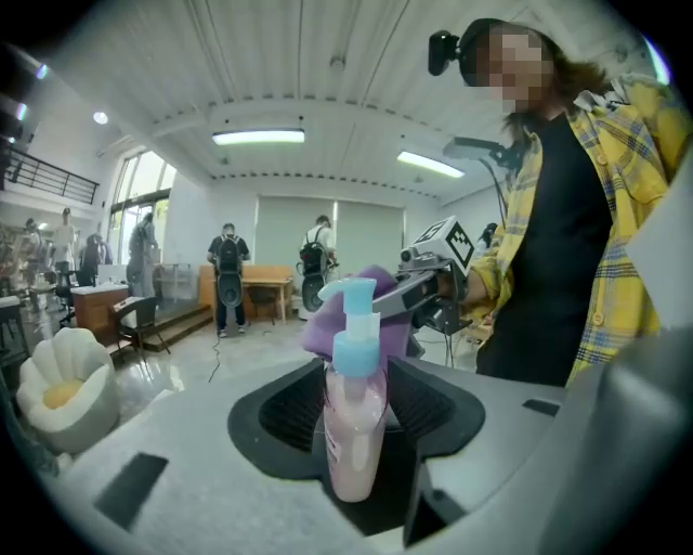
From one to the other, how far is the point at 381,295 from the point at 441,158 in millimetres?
3272

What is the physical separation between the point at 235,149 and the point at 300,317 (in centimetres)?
319.9

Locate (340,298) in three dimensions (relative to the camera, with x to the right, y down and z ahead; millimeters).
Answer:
(-14, 22, 173)

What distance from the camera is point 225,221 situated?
9.578ft

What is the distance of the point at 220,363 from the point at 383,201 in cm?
418.9

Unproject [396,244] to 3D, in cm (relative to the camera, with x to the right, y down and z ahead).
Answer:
(109.1, -83.9, 399.6)

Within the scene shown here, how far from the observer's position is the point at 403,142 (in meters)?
2.011

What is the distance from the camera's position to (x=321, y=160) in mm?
2596

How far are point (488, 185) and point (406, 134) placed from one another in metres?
2.304

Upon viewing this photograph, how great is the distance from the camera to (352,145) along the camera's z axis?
2.188 metres

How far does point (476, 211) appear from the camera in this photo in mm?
3048

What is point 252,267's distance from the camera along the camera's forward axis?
9.755 ft

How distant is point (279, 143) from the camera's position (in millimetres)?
2029

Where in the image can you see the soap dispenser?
[354, 428]

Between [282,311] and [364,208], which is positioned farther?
[364,208]

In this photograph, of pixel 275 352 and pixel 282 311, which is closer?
pixel 275 352

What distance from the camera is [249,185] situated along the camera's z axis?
9.676 ft

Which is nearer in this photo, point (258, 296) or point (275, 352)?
point (275, 352)
